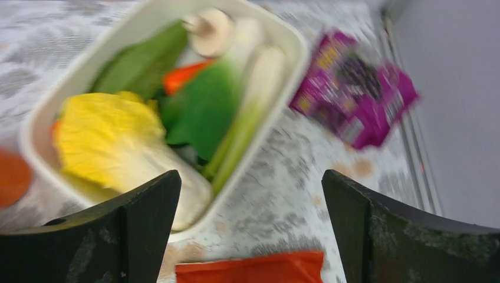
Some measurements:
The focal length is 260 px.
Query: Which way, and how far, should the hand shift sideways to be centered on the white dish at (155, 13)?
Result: 15.6 cm left.
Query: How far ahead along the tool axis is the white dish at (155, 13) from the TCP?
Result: 34.1 cm.
